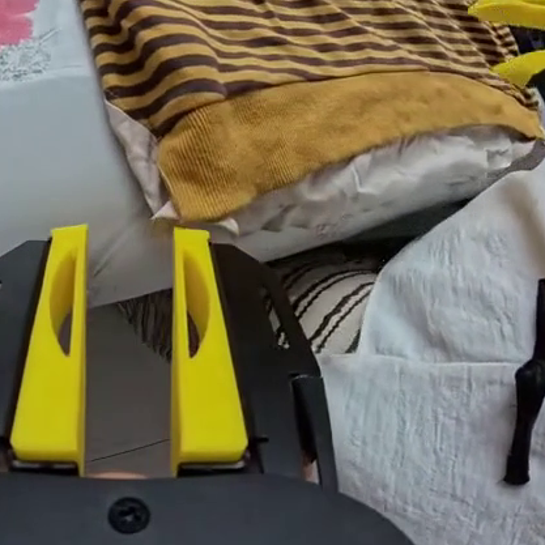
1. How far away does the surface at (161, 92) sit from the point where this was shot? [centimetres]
Approximately 15.6 cm.
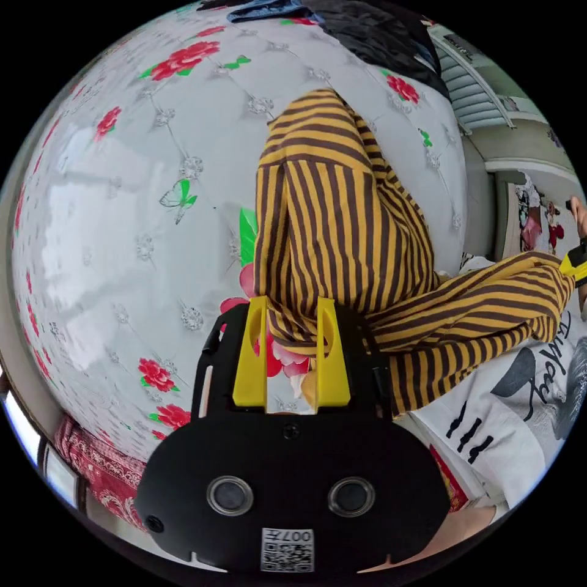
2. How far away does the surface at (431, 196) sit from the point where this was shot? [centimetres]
Approximately 15.0 cm.
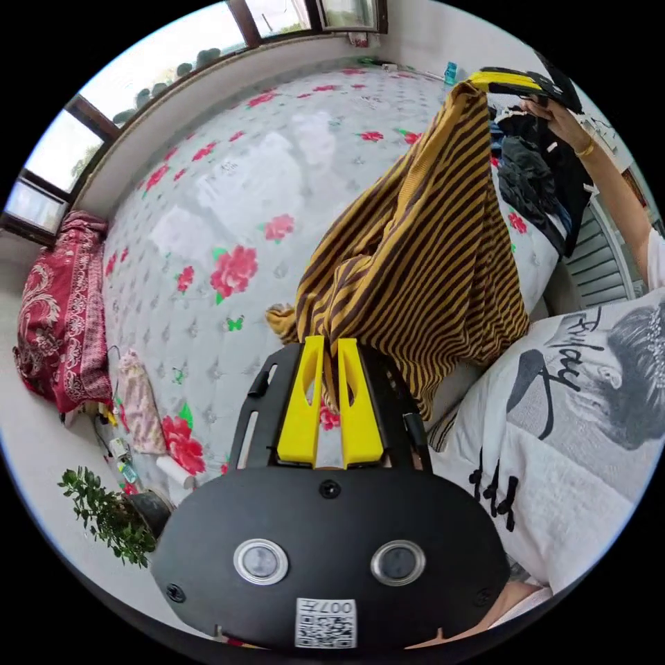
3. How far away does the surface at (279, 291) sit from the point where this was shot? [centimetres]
Approximately 37.5 cm.
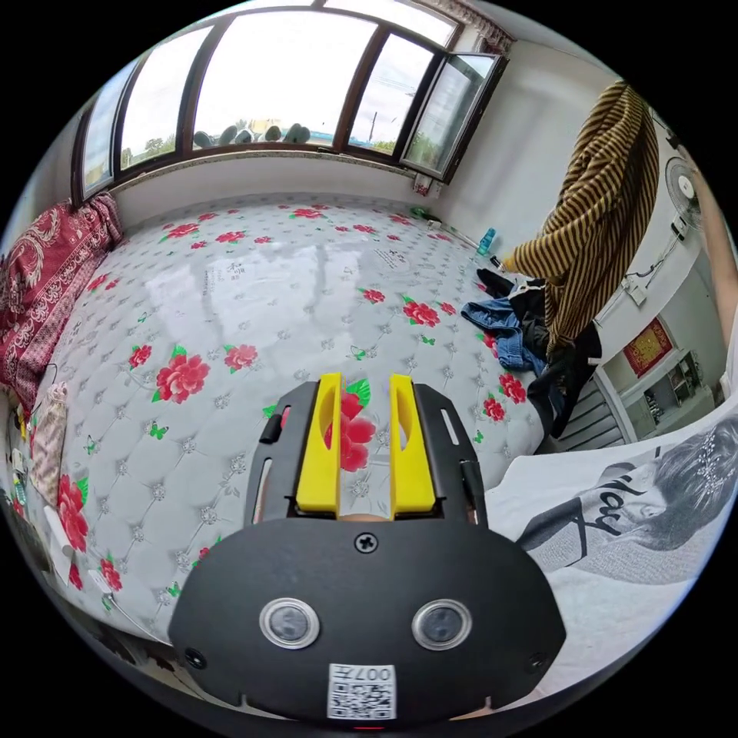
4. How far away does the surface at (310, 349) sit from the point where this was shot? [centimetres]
Approximately 46.9 cm.
